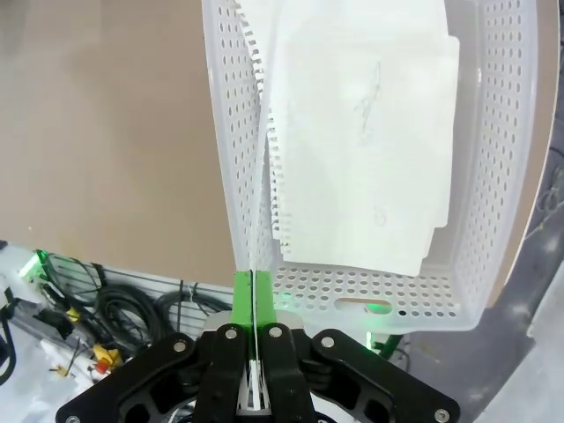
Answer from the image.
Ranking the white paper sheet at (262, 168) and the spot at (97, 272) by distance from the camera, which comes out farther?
the spot at (97, 272)
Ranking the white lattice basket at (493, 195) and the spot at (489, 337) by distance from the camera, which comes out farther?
the spot at (489, 337)
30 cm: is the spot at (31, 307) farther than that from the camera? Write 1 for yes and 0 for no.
1
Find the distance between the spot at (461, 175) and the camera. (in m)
0.252 m
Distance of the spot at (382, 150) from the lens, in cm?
25.7 cm
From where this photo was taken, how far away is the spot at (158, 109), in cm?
28.7 cm
